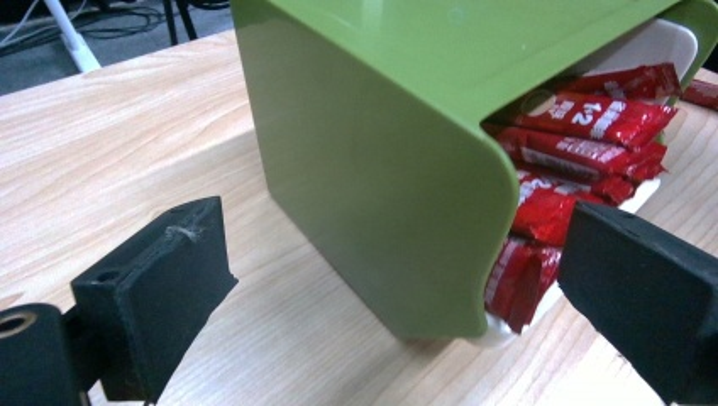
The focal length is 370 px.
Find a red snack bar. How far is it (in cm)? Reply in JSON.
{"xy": [649, 82], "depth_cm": 14.9}
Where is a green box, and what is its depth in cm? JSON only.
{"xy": [380, 76], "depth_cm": 9.7}
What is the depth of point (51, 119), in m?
0.27
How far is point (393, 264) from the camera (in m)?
0.14
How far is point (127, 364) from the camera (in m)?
0.06
